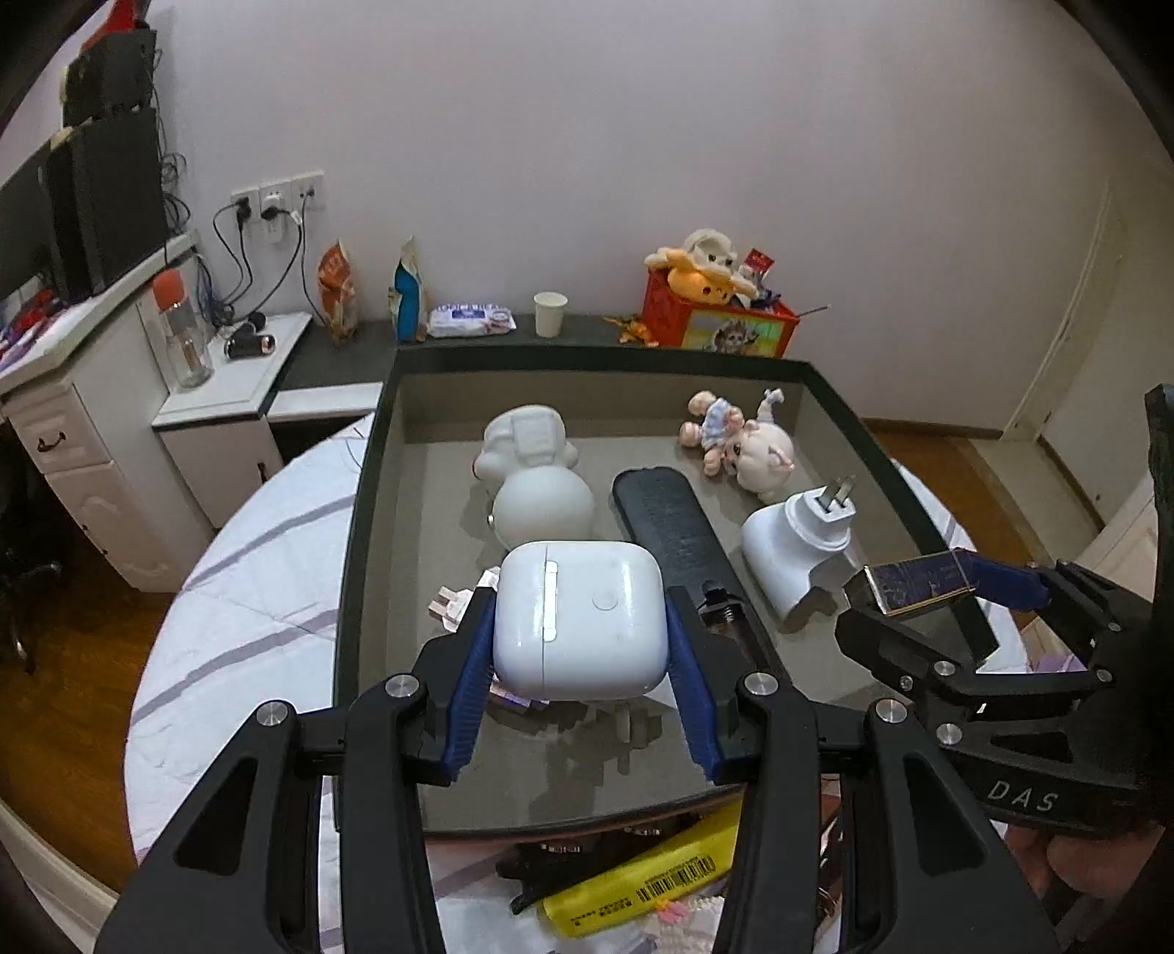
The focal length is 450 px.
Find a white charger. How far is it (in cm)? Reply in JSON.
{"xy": [580, 627], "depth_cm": 10.0}
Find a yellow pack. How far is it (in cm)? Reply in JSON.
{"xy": [695, 856], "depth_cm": 11.3}
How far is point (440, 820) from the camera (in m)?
0.128
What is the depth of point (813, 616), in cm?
21.0
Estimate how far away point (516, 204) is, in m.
0.875
